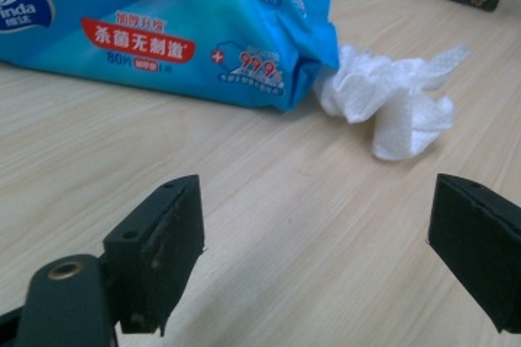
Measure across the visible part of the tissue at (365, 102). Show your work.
Actual size ≈ 8.0 cm
Edge pixels: (319, 102), (452, 102)
Size in the image = 452 − 319 = 133 px
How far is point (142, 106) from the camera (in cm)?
18.4
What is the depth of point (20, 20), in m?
0.16
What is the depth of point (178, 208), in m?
0.08
